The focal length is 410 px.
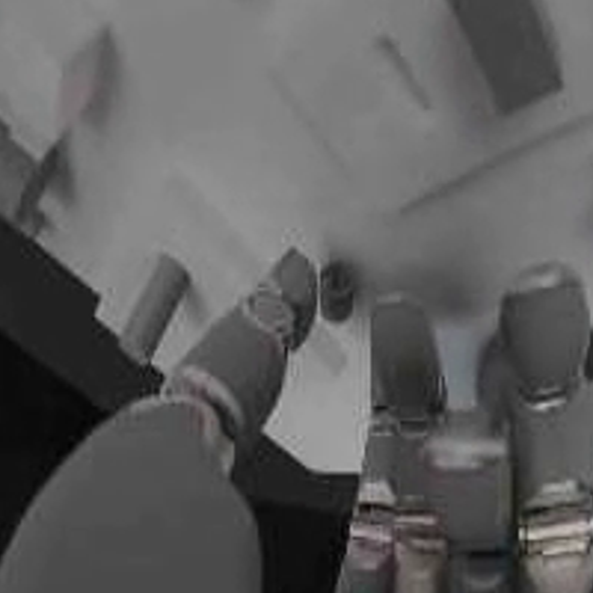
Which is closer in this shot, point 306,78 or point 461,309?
point 306,78

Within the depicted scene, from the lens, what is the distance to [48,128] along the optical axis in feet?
0.426

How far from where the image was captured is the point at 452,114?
0.091 m

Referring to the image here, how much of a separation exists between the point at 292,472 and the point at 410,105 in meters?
0.355

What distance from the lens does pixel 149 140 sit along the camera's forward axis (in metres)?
0.148

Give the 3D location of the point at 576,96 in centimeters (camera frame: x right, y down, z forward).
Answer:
(5.9, -3.9, 7.3)

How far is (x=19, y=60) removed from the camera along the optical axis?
0.376 feet

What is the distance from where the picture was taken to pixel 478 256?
0.398ft

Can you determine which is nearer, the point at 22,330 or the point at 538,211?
the point at 538,211

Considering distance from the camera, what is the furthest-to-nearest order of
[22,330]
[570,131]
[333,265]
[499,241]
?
[22,330], [333,265], [499,241], [570,131]

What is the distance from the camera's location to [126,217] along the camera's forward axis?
187 millimetres

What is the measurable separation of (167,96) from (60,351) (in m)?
0.412

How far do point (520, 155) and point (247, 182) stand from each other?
89 mm

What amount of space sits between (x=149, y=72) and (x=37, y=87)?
39mm

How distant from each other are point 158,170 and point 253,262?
0.049m

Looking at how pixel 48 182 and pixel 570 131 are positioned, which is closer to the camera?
pixel 570 131

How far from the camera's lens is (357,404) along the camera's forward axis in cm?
21.9

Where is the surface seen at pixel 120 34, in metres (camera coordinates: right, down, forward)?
(-0.056, -0.072, 0.119)

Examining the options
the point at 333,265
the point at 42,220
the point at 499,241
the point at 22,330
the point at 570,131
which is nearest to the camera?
the point at 570,131

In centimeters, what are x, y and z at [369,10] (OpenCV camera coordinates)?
(1.6, -5.4, 8.6)

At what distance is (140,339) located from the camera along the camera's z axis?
0.157 metres

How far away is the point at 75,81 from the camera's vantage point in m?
0.121

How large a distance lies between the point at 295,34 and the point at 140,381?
344mm
